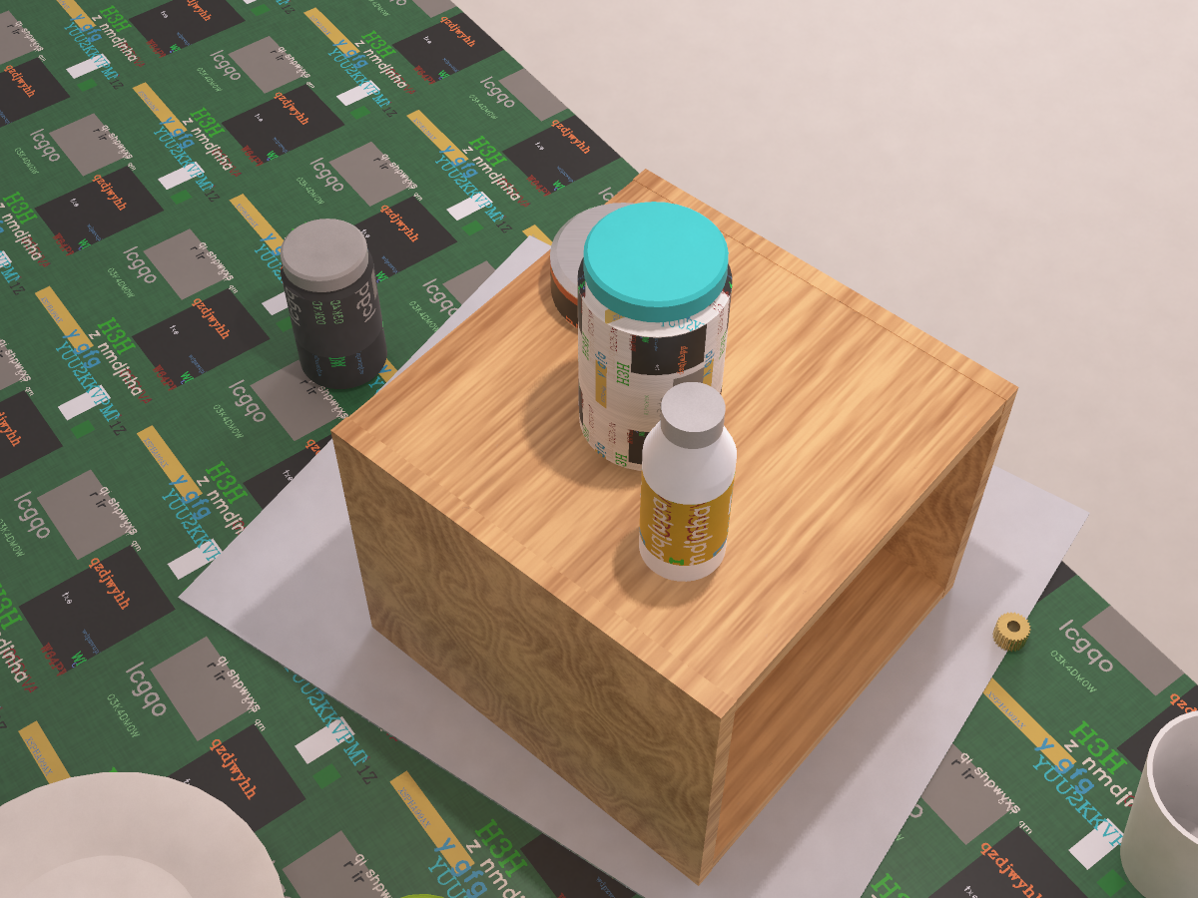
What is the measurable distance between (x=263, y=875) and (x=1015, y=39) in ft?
6.463

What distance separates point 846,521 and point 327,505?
41.2 centimetres

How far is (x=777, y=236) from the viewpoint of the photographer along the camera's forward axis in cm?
224.8

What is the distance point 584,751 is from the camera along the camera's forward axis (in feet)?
3.106

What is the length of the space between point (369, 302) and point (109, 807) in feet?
1.240

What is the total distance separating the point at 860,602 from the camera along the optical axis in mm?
1063

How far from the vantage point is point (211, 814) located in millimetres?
974

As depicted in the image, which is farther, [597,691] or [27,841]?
[27,841]

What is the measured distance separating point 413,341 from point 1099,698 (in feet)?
1.793

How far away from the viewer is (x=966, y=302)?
2.175 meters

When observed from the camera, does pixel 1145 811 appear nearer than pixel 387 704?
Yes

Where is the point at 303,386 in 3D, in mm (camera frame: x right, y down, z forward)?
(-216, -46, 1190)

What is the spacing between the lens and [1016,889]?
0.962 meters

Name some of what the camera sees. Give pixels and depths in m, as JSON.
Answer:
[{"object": "gear", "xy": [1011, 632], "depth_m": 1.048}, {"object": "jar", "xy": [647, 320], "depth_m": 0.781}]

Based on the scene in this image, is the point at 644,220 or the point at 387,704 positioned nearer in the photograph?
the point at 644,220

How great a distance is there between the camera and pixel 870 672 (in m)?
1.032

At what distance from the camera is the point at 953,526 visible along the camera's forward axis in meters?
1.019

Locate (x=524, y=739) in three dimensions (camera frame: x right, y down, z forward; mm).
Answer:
(-46, 179, 1004)
